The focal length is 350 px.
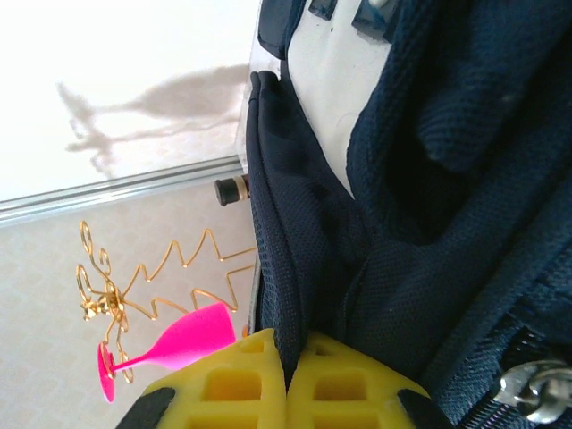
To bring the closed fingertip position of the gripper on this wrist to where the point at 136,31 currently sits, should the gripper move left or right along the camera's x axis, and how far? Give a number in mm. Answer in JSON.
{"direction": "left", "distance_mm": 190}

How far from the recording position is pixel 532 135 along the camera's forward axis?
0.232 ft

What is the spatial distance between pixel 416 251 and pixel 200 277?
703 mm

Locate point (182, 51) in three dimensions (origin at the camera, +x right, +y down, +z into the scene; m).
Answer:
(-0.147, -0.237, 0.498)

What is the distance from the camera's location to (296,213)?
0.325ft

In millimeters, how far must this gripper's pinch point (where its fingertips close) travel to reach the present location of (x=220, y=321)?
417

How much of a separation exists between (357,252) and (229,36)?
0.498m

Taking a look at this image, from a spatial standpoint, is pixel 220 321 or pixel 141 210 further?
pixel 141 210

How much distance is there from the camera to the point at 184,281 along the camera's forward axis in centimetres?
73.6

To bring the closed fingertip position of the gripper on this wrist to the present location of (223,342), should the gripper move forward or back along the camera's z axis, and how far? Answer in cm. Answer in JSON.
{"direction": "forward", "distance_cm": 37.7}

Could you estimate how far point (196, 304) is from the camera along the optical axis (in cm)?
71.6

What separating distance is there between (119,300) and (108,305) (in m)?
0.016

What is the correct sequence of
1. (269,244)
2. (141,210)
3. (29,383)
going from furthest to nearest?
(141,210)
(29,383)
(269,244)

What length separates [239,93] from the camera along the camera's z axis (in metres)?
0.635

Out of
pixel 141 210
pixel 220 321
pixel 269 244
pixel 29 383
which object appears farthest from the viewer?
pixel 141 210

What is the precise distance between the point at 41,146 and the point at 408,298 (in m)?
0.663

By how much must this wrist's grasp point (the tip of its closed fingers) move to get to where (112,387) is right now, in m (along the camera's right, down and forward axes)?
(-0.219, 0.178, 0.345)

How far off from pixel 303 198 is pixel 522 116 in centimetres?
5.6

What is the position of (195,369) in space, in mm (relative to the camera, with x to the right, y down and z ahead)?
(-18, 31, 71)

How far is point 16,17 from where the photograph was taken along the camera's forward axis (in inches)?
14.64

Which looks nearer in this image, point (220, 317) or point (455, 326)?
point (455, 326)

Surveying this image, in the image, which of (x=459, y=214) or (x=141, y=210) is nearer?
(x=459, y=214)

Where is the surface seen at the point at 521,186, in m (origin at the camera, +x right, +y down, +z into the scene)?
(0.049, -0.007, 0.073)

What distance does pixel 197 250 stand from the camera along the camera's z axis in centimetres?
75.3

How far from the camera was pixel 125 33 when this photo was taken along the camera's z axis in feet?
1.435

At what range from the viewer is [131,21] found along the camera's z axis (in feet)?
1.400

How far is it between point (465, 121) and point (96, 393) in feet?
2.462
